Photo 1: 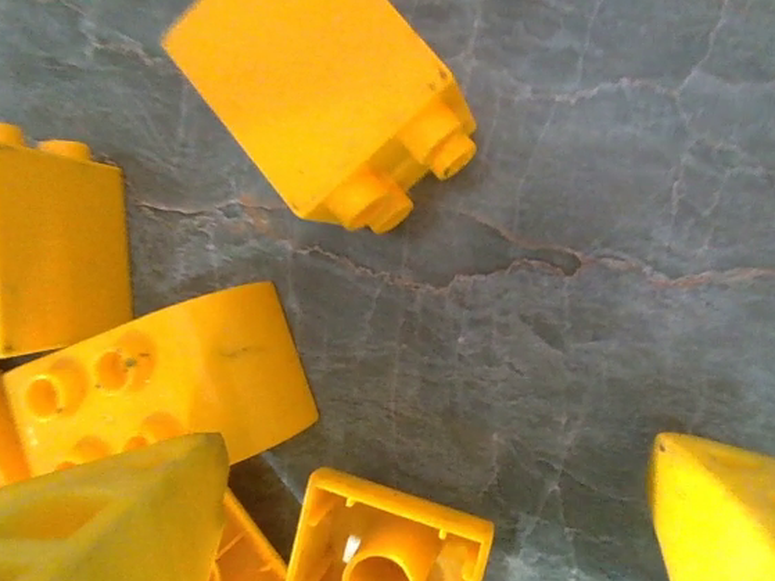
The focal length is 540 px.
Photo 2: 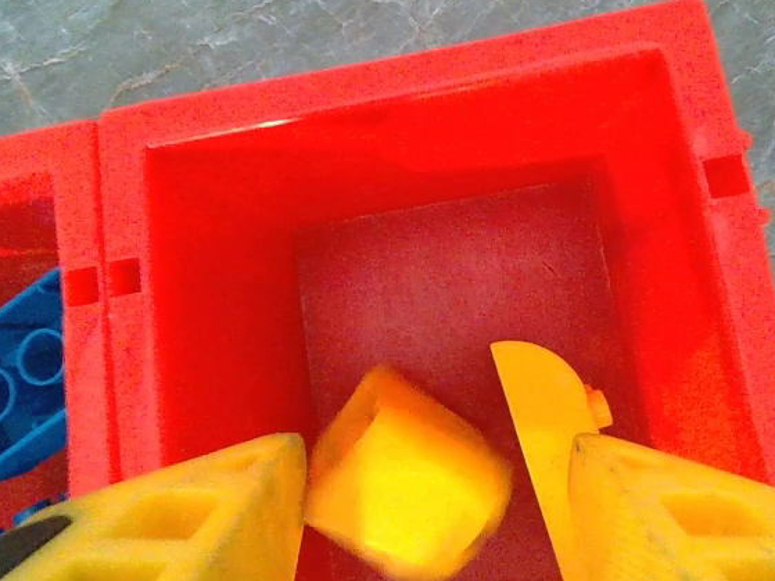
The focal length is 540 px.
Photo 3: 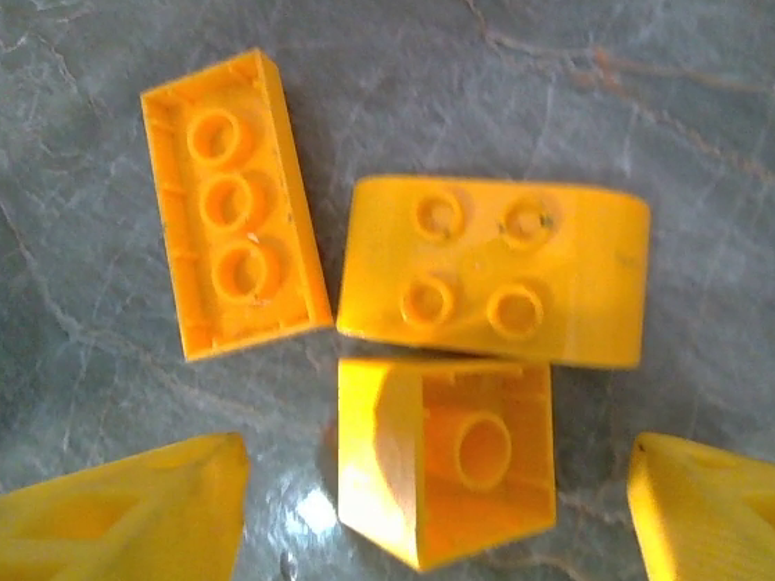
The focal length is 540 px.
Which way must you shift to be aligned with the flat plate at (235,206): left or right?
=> left
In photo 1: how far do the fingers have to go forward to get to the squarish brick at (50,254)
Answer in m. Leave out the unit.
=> 0.024
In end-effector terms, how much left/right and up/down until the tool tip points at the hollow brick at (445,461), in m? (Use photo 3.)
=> right 0.001, down 0.000
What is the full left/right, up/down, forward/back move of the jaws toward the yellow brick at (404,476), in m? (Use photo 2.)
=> left 0.007, down 0.019, forward 0.013
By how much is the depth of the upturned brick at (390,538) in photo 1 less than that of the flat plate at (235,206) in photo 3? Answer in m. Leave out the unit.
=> 0.022
